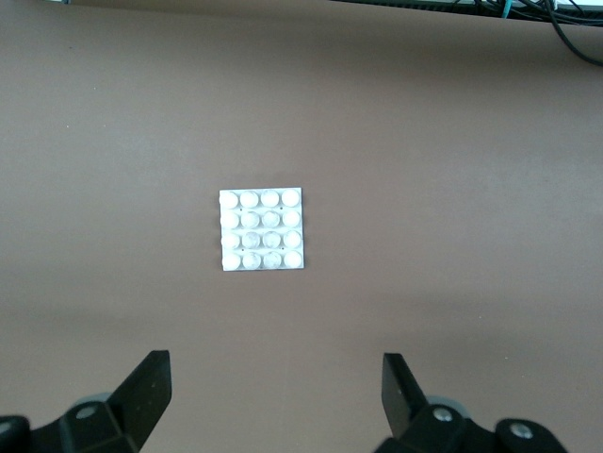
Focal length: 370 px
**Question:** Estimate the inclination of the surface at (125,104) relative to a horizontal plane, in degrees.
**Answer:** 0

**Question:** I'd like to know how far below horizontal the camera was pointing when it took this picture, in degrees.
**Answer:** 88

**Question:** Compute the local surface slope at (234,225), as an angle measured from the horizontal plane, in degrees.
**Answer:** 4

